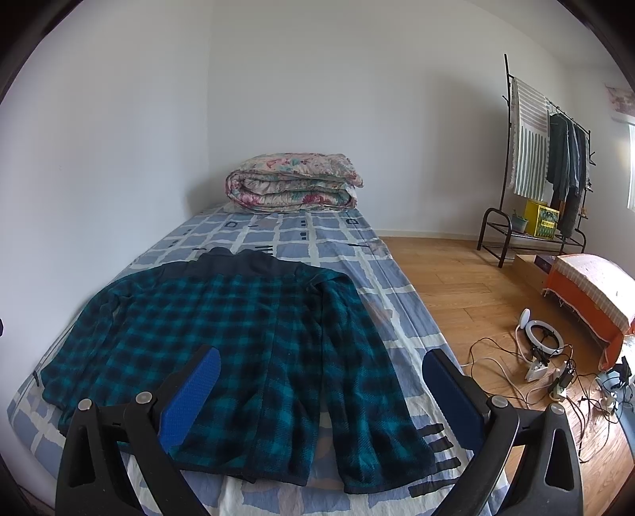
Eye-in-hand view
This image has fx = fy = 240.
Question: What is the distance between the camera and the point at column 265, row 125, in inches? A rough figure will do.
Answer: 56

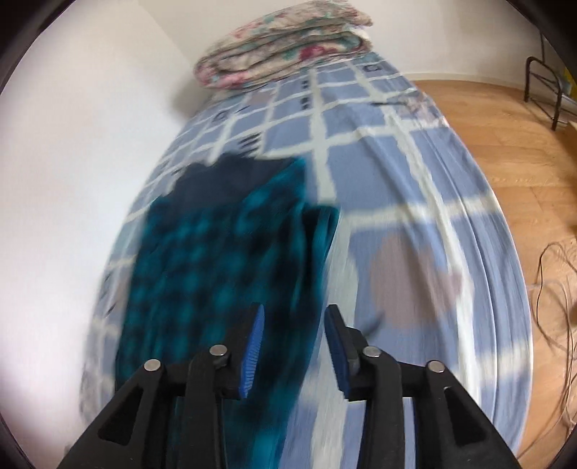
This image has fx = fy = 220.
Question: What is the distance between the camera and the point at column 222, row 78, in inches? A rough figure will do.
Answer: 27

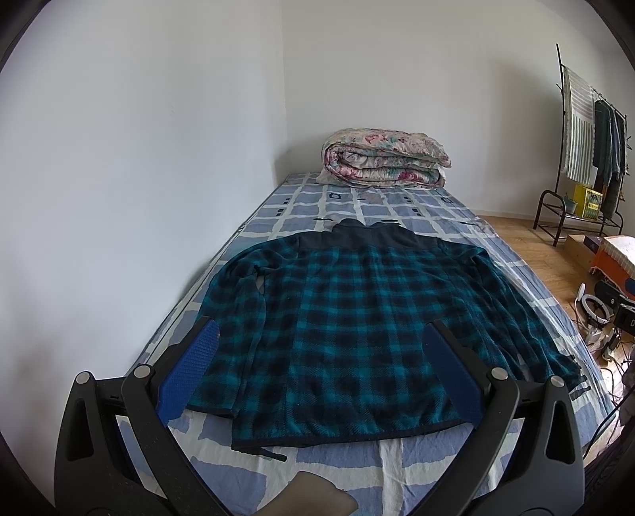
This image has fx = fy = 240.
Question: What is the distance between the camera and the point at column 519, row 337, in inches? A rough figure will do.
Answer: 13

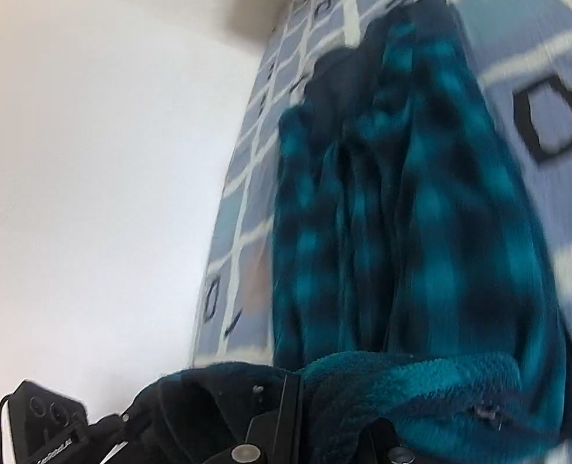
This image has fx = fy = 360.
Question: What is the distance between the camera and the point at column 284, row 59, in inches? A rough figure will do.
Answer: 33

